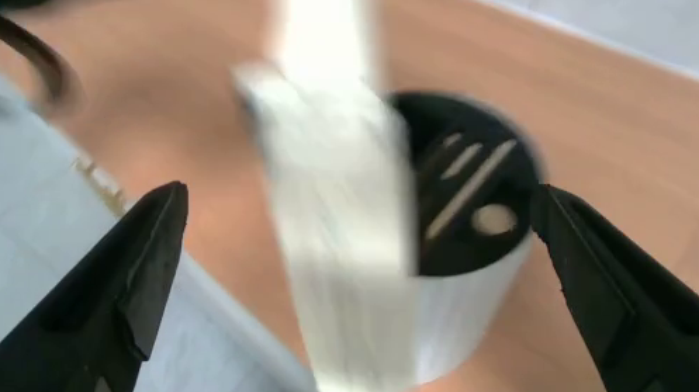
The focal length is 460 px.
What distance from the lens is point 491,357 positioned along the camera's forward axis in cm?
39.2

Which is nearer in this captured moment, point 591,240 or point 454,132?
point 591,240

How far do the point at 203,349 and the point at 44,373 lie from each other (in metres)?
1.272

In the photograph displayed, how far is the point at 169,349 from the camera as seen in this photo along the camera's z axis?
1232 mm

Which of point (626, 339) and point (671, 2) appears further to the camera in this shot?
point (671, 2)

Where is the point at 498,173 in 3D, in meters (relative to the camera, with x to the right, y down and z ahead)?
(0.092, -0.014, 0.291)

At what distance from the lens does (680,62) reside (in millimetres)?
592

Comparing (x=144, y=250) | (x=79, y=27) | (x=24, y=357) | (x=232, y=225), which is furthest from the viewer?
(x=79, y=27)

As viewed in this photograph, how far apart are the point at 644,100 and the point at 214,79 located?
1.840 ft

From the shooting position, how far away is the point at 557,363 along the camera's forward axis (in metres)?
0.388

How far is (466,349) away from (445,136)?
0.573ft

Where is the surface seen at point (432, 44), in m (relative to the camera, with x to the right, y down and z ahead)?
(0.119, -0.220, 0.674)

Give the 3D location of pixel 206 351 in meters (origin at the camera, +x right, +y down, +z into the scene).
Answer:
(-0.390, 0.424, 1.217)

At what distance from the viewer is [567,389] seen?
0.375 m

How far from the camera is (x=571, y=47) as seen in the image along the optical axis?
2.155 feet

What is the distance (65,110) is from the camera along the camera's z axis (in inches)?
24.11

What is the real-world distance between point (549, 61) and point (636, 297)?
0.629 meters

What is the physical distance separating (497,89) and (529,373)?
36.5 cm

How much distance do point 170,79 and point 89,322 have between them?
643mm

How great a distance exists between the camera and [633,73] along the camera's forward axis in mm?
612

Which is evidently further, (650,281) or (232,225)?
(232,225)

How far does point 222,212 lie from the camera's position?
1.633ft

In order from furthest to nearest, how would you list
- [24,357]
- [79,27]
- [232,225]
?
[79,27] → [232,225] → [24,357]
